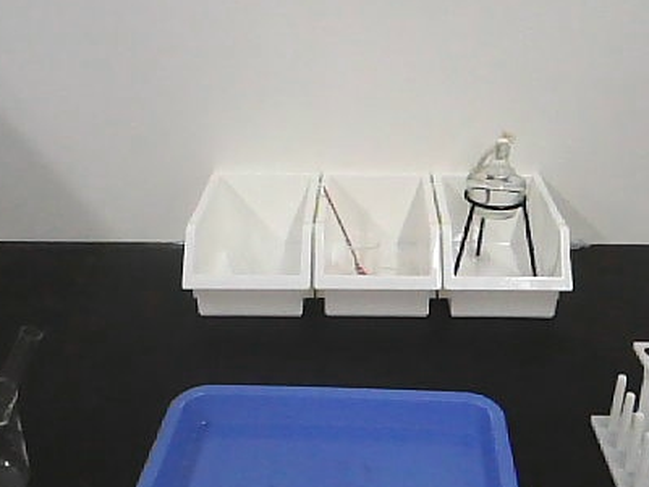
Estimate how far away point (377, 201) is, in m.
1.146
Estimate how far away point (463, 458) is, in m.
0.770
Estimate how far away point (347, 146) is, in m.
1.126
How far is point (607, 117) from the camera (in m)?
1.104
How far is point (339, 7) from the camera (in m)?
1.047
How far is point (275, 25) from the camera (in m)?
1.057
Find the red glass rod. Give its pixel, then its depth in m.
(347, 235), 1.144 m
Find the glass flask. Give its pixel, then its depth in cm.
(497, 185), 101.8 cm
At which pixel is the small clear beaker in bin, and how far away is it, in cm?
(350, 256), 111.4 cm
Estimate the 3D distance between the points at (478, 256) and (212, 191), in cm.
38.8
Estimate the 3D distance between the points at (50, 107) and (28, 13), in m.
0.128
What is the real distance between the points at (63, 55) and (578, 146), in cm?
72.1
